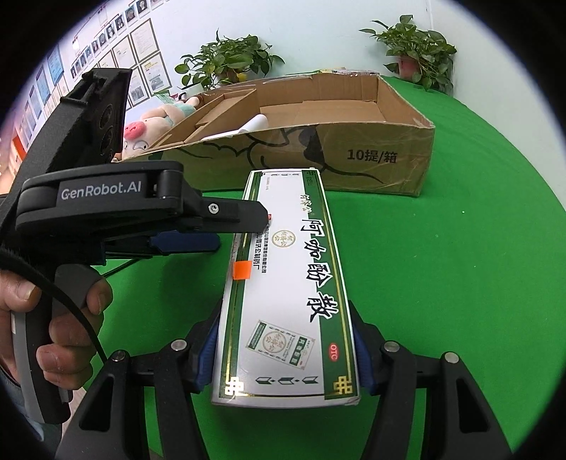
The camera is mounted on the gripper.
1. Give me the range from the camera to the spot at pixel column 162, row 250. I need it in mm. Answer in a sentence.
The estimated depth of the spot at pixel column 162, row 250 from the camera is 154 mm.
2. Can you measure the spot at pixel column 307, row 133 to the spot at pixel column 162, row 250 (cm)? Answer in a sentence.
The segment joining the spot at pixel column 307, row 133 and the spot at pixel column 162, row 250 has a length of 15.5 cm.
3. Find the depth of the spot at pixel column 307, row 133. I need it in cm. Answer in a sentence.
The camera sees the spot at pixel column 307, row 133 at a depth of 17.1 cm.
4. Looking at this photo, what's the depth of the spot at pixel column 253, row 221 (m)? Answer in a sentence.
In this image, the depth of the spot at pixel column 253, row 221 is roughly 0.122 m.
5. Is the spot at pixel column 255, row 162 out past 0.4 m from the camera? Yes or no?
No.
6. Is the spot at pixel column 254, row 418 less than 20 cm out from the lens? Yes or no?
Yes.
